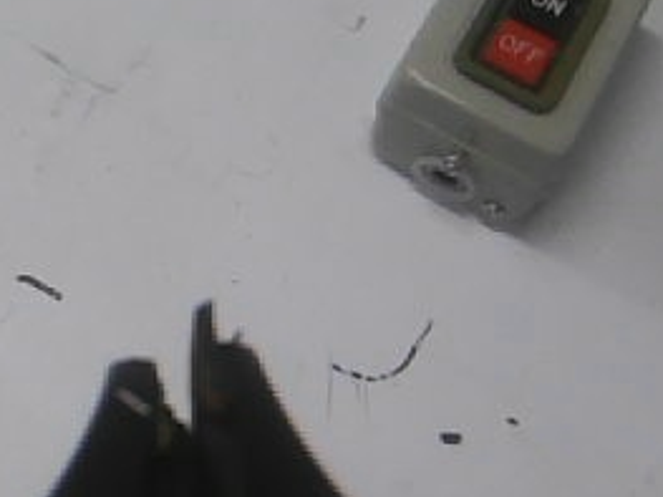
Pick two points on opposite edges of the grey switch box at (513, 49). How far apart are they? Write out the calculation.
True size ~ 5.5 cm
Endpoints: (433, 9), (602, 93)
Size in the image = sqrt((602 - 433)**2 + (93 - 9)**2) = 189 px
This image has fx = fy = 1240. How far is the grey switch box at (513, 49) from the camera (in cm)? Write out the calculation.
Depth = focal length * true size / size in the image = 1240 * 5.5 / 189 = 36.1 cm
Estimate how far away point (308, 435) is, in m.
0.363
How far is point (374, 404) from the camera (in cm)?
36.8
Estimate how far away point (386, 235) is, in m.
0.394
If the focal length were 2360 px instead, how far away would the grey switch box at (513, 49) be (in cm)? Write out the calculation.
Depth = focal length * true size / size in the image = 2360 * 5.5 / 189 = 68.7 cm
